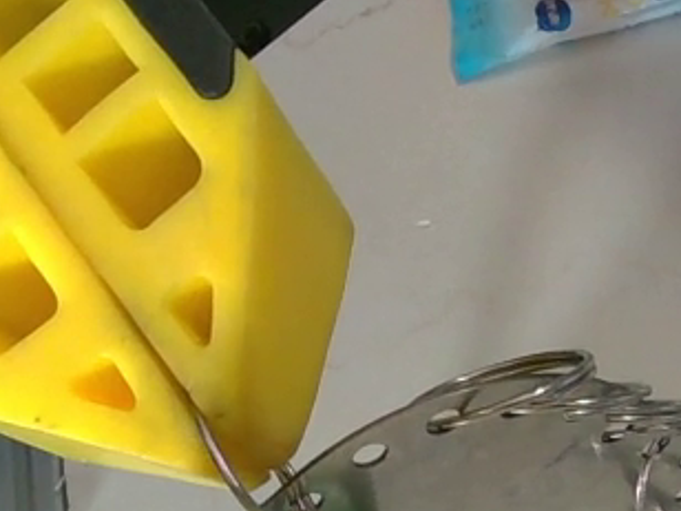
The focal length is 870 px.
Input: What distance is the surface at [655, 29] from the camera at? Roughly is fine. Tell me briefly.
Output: The camera is 39 cm from the surface at [655, 29].
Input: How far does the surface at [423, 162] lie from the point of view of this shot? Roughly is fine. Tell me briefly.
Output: The depth is 38 cm.
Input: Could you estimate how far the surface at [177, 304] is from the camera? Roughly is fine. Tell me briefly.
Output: 8 cm, roughly.
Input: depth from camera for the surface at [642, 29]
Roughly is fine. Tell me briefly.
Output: Estimated at 39 cm.
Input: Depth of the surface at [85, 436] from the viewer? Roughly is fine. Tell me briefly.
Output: Looks like 8 cm.
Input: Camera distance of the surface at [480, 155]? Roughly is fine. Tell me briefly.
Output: It's roughly 37 cm from the lens.
